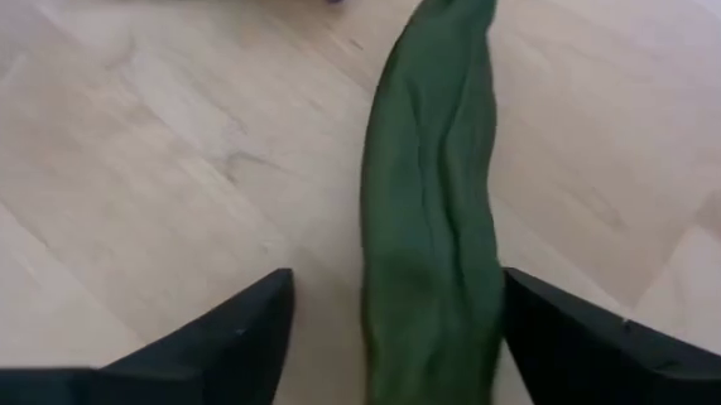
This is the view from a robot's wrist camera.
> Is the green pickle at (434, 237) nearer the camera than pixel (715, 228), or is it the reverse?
green pickle at (434, 237)
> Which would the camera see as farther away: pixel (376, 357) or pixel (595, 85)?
pixel (595, 85)
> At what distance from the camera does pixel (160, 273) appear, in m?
0.108
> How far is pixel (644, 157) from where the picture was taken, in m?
0.124
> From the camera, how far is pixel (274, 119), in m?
0.119
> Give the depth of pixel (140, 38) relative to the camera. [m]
0.122
